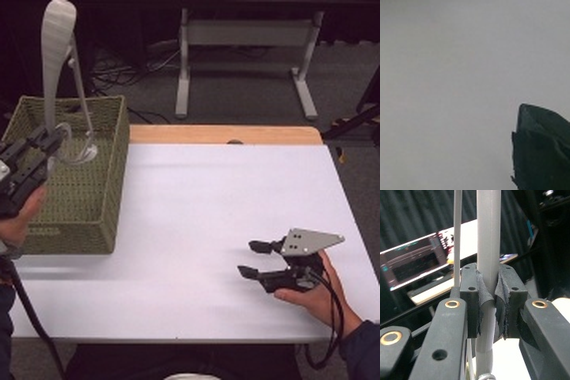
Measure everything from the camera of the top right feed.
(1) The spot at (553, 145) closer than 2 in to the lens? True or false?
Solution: False.
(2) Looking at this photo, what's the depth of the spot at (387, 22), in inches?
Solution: Somewhere near 11.8 in.
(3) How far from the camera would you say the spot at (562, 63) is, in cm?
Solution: Its depth is about 27.8 cm.
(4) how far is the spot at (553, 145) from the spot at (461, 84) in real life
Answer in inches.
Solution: Around 6.5 in, point to point.
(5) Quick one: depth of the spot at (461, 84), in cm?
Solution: It's about 24.3 cm away.
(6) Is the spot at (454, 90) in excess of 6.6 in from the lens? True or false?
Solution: True.
